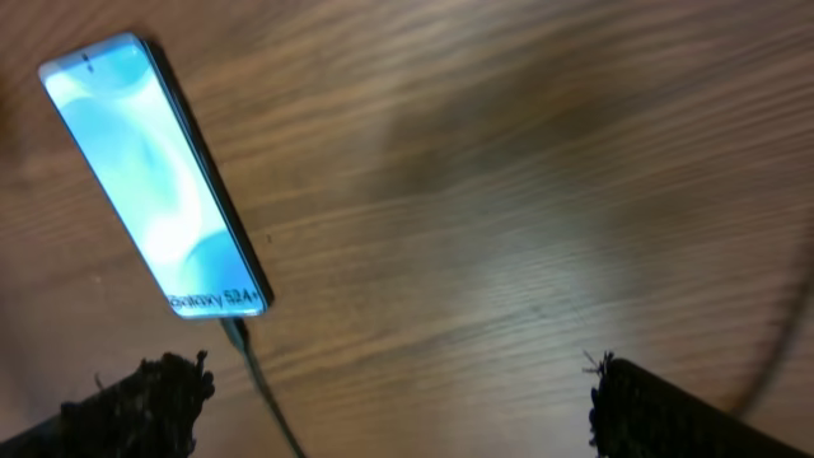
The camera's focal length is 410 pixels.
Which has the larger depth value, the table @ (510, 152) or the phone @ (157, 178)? phone
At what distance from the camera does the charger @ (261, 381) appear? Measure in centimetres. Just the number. 30.6
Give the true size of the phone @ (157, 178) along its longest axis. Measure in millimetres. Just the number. 173
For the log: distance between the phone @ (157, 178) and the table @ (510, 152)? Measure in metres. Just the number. 0.196
